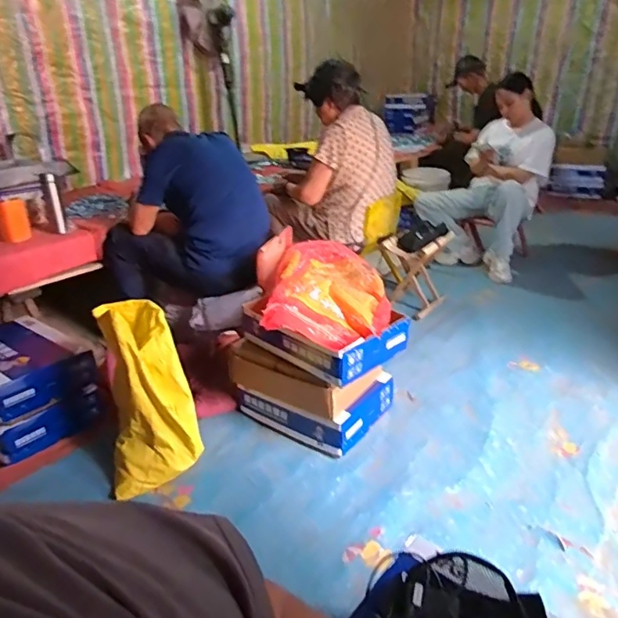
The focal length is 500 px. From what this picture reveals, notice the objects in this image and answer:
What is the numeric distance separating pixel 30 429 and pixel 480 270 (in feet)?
6.747

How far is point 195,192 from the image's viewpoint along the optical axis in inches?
66.93

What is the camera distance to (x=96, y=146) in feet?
8.482

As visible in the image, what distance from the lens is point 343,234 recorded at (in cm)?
215.8

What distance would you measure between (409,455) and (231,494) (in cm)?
49.7

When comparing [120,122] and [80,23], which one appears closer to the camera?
[80,23]

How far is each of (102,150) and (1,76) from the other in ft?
1.807

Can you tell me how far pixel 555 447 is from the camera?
139.6cm

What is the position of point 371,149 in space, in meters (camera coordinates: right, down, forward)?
(0.250, -0.640, 2.013)

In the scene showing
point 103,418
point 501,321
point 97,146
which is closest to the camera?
point 103,418

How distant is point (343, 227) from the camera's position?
2.145m

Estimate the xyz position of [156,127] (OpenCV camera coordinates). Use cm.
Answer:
(-53.3, -63.4, 174.6)

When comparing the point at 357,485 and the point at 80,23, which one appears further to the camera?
the point at 80,23

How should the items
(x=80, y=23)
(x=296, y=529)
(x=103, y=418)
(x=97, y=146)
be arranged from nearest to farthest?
(x=296, y=529)
(x=103, y=418)
(x=80, y=23)
(x=97, y=146)

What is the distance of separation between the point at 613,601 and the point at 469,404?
2.113 feet

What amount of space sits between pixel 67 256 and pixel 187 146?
56.3 centimetres

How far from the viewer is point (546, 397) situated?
5.245 ft

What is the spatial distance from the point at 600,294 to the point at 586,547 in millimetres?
1429

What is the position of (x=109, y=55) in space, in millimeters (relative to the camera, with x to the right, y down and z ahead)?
(-961, -1221, 2417)

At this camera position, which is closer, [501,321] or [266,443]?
[266,443]

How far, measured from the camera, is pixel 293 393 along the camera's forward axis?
59.24 inches

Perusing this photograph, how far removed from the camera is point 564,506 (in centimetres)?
122.7

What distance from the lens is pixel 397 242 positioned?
2.141 metres
